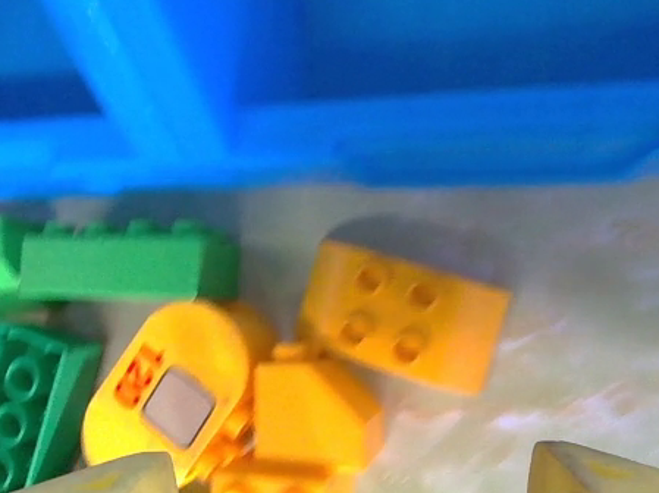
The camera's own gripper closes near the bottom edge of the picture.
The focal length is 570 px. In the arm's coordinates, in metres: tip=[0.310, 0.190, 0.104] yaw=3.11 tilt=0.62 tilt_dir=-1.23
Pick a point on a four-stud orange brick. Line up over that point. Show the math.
Four-stud orange brick: pixel (404, 316)
Spot straight below the gripper: (425, 401)
Gap right in the picture ≈ -0.002 m
Gap up in the picture ≈ 0.027 m
Picture right, in the arm's axes = (cos(yaw), sin(yaw)) = (cos(3.11), sin(3.11)) = (-1.000, 0.032)
Picture up, in the arm's axes = (-sin(yaw), cos(yaw)) = (-0.032, -1.000)
Move = gap right × picture right + gap up × picture up = -0.002 × (-1.000, 0.032) + 0.027 × (-0.032, -1.000) = (0.001, -0.027) m
Target = tip + move = (0.310, 0.190) + (0.001, -0.027) = (0.311, 0.163) m
Length of the move = √(0.001² + (-0.027)²) = 0.027 m
Lined up to begin with (within 0.02 m)? 0.027 ≥ 0.02, so no
